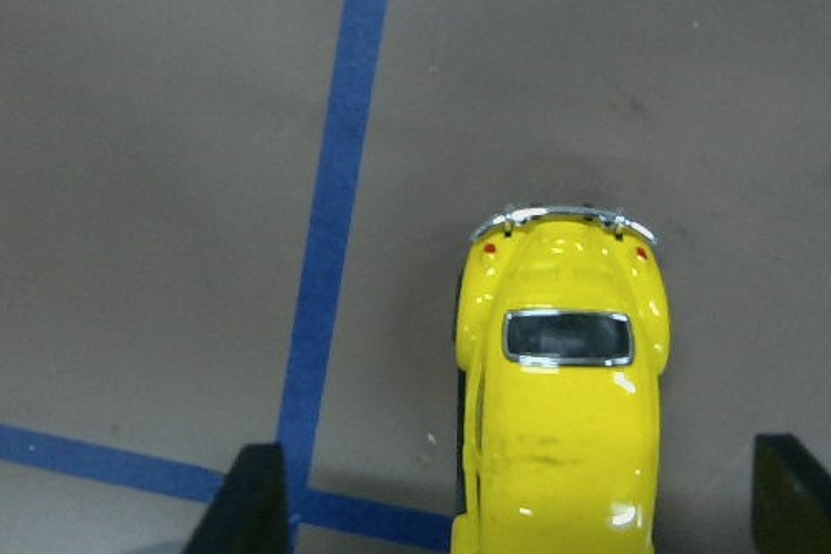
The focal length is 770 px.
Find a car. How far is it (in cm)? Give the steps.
Location: (562, 328)
Edge pixels: (460, 389), (658, 392)
Apparent size = √((658 - 460)² + (392 - 389)²) = 198 px
Actual size ≈ 4.2 cm
Distance = focal length × actual size / apparent size = 770 × 4.2 / 198 = 16.3 cm
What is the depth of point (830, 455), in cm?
18.6
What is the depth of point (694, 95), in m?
0.178
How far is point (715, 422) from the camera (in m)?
0.187
